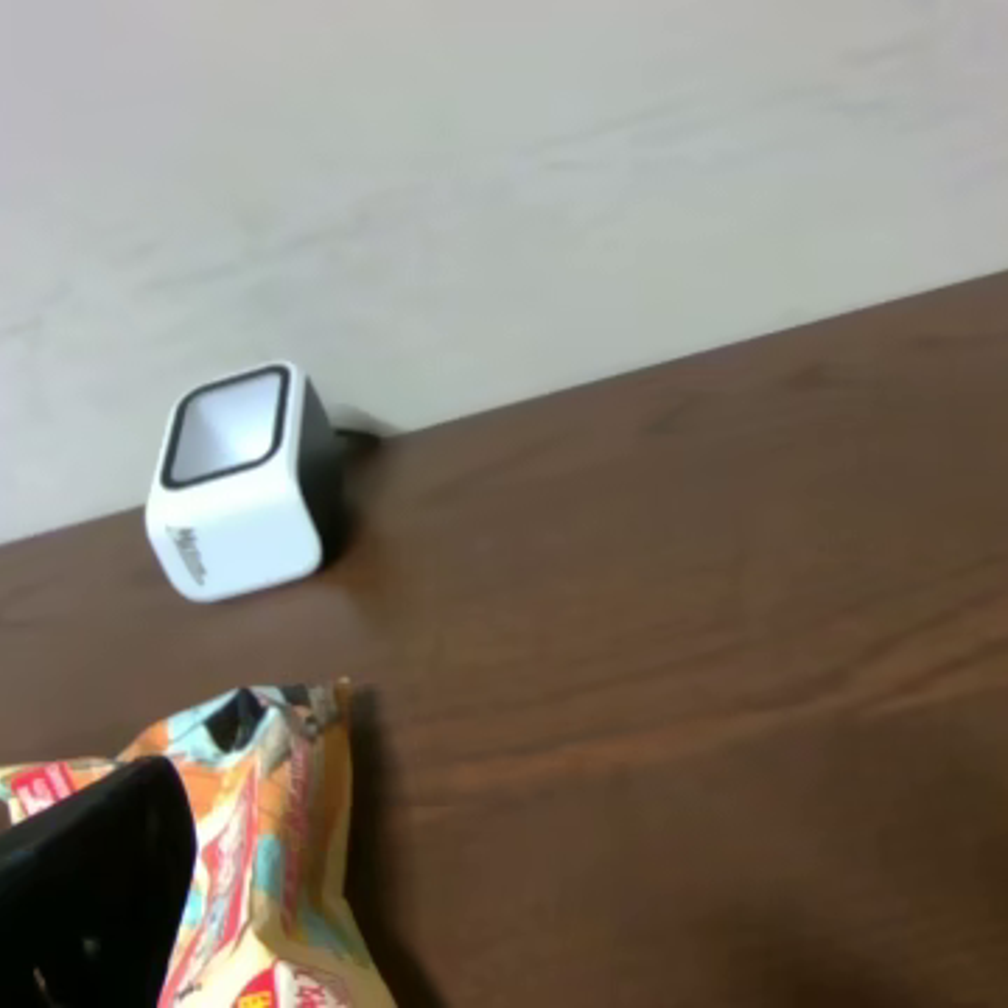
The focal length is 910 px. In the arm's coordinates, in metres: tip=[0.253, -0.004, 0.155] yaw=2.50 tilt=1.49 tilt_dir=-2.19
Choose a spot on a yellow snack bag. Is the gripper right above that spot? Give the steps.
Yellow snack bag: pixel (267, 953)
Spot straight below the gripper: below the picture
Error right in the picture ≈ -0.120 m
Error up in the picture ≈ 0.071 m
Picture right, in the arm's axes = (cos(yaw), sin(yaw)) = (cos(2.50), sin(2.50)) = (-0.801, 0.598)
Picture up, in the arm's axes = (-sin(yaw), cos(yaw)) = (-0.598, -0.801)
Move = error right × picture right + error up × picture up = -0.120 × (-0.801, 0.598) + 0.071 × (-0.598, -0.801) = (0.054, -0.129) m
Target = tip + move = (0.253, -0.004) + (0.054, -0.129) = (0.307, -0.133) m
Distance to move = √(0.054² + (-0.129)²) = 0.140 m
Lined up (within 0.02 m)? 0.140 ≥ 0.02, so no
